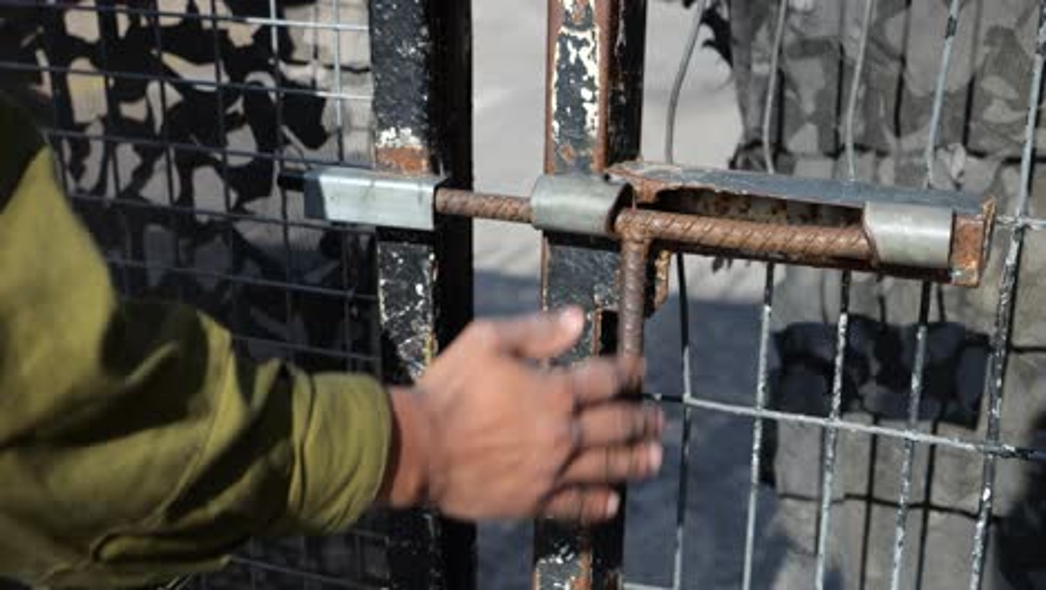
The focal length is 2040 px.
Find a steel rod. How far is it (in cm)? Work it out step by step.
Location: (682, 229)
Edge pixels: (436, 202), (870, 246)
Span in the image = √((870 − 436)² + (246 − 202)²) = 436 px
Real span ≈ 30.4 cm
Distance from the camera = focal length × real span / span in the image = 2040 × 30.4 / 436 = 142.2 cm
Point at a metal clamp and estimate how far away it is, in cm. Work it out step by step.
Location: (372, 197)
Edge pixels: (305, 191), (434, 206)
Span in the image = √((434 − 305)² + (206 − 191)²) = 130 px
Real span ≈ 9.8 cm
Distance from the camera = focal length × real span / span in the image = 2040 × 9.8 / 130 = 153.8 cm
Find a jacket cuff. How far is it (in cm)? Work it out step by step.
Location: (338, 450)
Edge pixels: (322, 533), (352, 376)
Span in the image = √((352 − 322)² + (533 − 376)²) = 160 px
Real span ≈ 9.8 cm
Distance from the camera = focal length × real span / span in the image = 2040 × 9.8 / 160 = 125.0 cm
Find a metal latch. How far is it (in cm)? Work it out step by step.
Location: (700, 222)
Edge pixels: (305, 188), (989, 235)
Span in the image = √((989 − 305)² + (235 − 188)²) = 686 px
Real span ≈ 48.4 cm
Distance from the camera = focal length × real span / span in the image = 2040 × 48.4 / 686 = 143.9 cm
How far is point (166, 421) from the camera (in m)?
1.209
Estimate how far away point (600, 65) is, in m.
1.461
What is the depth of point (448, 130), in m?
1.555
